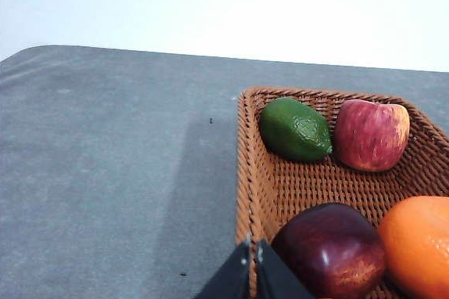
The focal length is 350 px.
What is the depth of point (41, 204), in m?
0.30
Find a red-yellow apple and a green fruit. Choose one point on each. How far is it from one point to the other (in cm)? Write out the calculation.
Red-yellow apple: at (370, 133), depth ≈ 32.9 cm
Green fruit: at (294, 131), depth ≈ 34.6 cm
Gap in the image plane ≈ 6.8 cm
Depth gap = 34.6 - 32.9 = 1.7 cm
Straight-line distance = √(gap in the image plane² + depth gap²) = √(6.8² + 1.7²) = 7.0 cm
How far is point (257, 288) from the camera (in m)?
0.11
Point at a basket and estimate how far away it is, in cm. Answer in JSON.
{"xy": [276, 188], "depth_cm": 33.4}
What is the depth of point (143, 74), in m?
0.59
